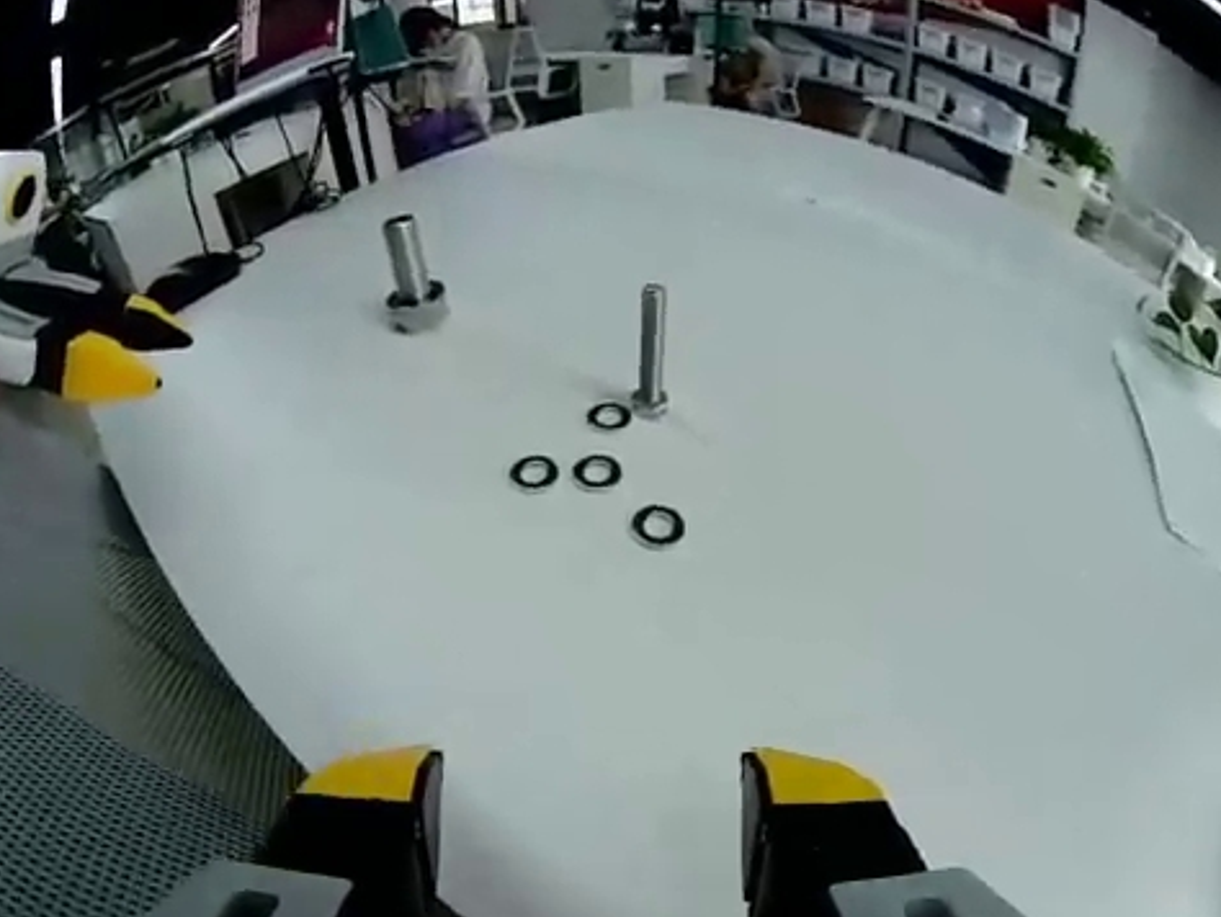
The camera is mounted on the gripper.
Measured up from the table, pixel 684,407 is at 0 cm.
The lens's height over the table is 16 cm.
